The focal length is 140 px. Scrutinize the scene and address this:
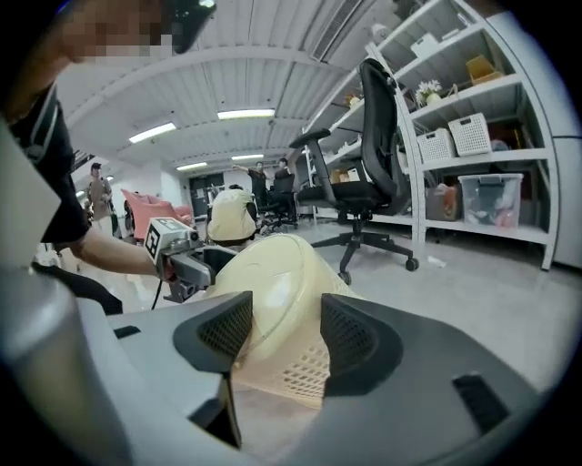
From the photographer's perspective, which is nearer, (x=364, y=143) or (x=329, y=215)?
(x=364, y=143)

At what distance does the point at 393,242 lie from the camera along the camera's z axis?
90.4 cm

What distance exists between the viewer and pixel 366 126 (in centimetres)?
46.7

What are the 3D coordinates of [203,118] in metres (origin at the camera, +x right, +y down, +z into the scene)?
(-2.130, -2.686, 2.555)

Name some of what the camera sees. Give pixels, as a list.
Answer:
- wastebasket (274, 292)

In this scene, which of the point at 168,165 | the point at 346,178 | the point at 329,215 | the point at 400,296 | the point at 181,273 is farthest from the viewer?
the point at 168,165

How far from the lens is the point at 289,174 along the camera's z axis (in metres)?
2.549

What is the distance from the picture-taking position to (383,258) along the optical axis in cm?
75.6

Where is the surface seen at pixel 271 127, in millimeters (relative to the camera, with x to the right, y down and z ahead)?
(-549, -3074, 3719)

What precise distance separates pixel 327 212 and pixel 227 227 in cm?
177.6

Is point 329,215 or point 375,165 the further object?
point 329,215

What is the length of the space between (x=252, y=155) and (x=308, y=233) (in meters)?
4.414

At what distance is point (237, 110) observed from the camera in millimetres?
2241

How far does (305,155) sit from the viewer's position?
3264 mm

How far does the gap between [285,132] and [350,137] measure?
2954 mm

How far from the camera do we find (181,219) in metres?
1.265

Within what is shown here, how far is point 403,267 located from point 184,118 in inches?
178.52

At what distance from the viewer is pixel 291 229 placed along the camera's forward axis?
7.617 ft
